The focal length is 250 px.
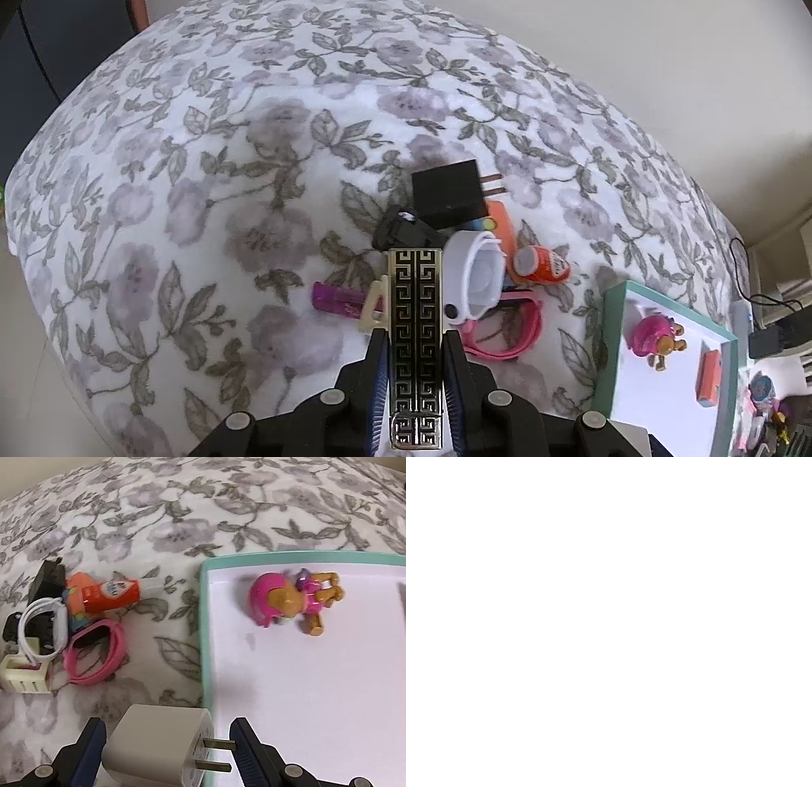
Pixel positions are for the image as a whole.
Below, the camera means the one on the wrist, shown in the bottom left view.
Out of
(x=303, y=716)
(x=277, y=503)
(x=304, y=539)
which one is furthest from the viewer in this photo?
(x=277, y=503)

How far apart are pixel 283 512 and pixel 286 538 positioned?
0.043 metres

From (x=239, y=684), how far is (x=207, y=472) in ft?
1.023

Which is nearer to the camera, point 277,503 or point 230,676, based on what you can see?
point 230,676

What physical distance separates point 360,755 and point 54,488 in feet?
2.148

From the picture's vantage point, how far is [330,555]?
19.9 cm

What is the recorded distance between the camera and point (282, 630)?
0.646 ft

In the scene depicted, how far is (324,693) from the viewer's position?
0.168 m

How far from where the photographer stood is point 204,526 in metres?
0.269

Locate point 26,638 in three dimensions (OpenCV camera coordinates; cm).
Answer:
(-16.7, 1.1, 19.6)

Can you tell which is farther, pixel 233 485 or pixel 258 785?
pixel 233 485

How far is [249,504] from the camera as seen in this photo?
0.906 feet

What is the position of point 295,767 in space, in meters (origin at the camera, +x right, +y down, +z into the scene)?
(0.034, 0.049, 0.073)

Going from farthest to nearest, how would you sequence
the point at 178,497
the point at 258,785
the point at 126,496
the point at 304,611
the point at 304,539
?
1. the point at 126,496
2. the point at 178,497
3. the point at 304,539
4. the point at 304,611
5. the point at 258,785

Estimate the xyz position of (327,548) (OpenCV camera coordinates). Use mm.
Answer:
(134, -80, 237)

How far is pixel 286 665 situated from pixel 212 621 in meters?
0.070

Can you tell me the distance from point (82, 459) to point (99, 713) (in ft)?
1.826

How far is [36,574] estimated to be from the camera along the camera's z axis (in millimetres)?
285

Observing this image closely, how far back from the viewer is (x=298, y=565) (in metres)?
0.210

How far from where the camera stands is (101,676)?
0.192 metres

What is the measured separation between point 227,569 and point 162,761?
0.546 feet

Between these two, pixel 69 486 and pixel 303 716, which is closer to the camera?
pixel 303 716

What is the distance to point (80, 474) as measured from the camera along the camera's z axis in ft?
1.400
